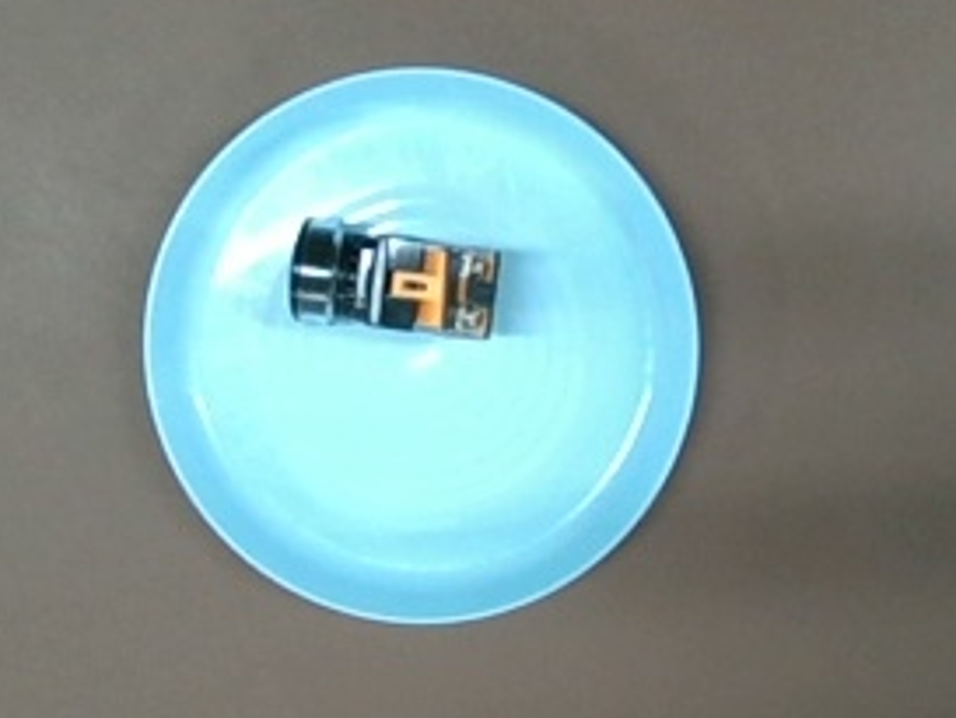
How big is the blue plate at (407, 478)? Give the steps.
True size ≈ 18.7 cm
Opposite edges: (145, 346), (698, 346)
Apparent size = 698 − 145 = 553 px
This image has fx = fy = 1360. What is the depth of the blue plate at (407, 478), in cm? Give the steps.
Depth = focal length × true size / apparent size = 1360 × 18.7 / 553 = 46.0 cm
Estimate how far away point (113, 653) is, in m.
0.494
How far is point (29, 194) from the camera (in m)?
0.468
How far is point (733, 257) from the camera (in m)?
0.465
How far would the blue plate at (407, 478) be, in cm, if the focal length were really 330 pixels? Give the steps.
Depth = focal length × true size / apparent size = 330 × 18.7 / 553 = 11.2 cm
